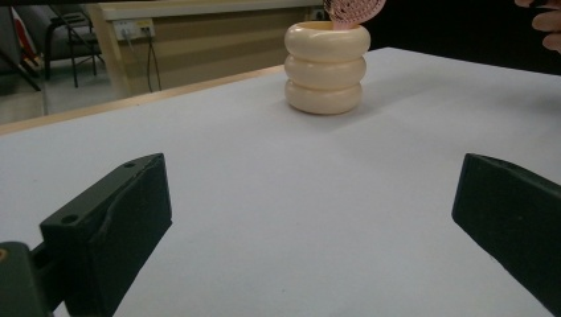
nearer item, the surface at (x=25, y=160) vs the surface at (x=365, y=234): the surface at (x=365, y=234)
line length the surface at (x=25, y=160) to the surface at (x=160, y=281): 229 mm
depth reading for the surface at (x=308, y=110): 361 mm
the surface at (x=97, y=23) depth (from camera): 1452 mm
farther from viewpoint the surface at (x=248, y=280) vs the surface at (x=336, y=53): the surface at (x=336, y=53)
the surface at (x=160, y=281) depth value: 168 mm
